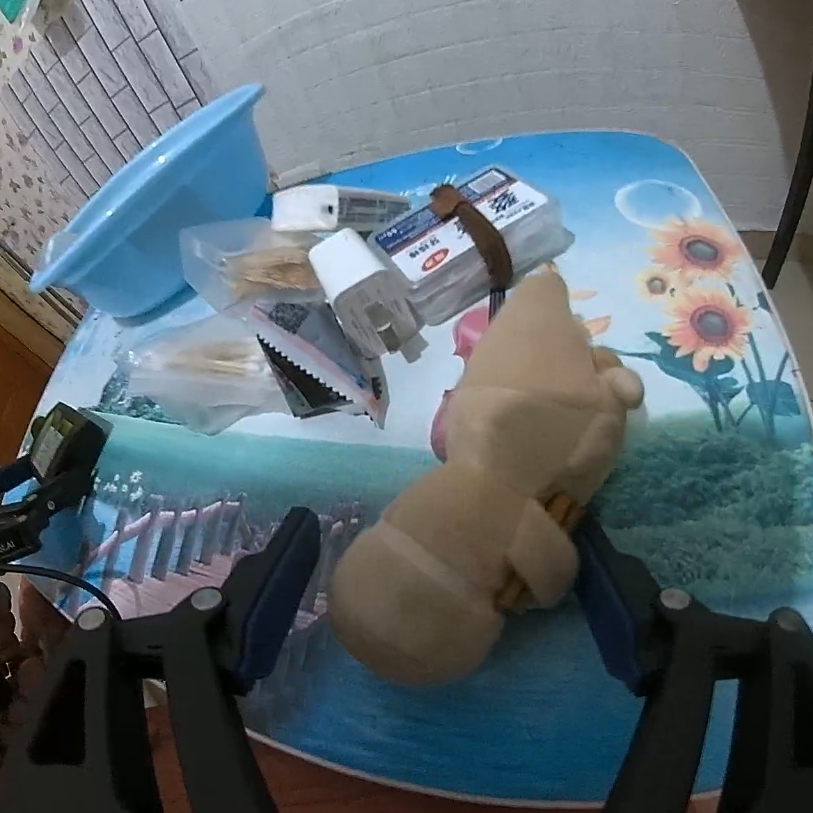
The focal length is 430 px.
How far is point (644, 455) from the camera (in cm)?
12.5
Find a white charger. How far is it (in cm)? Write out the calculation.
Position in the image: (365, 293)
Endpoints: (337, 316), (405, 281)
Size in pixels = √((405 - 337)² + (316 - 281)²) = 76 px
Actual size ≈ 2.9 cm
Distance from the camera = focal length · actual size / size in pixels = 430 · 2.9 / 76 = 16.4 cm
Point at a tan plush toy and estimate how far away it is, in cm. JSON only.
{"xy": [473, 541], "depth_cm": 8.5}
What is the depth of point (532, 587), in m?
0.085
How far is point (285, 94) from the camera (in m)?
0.591
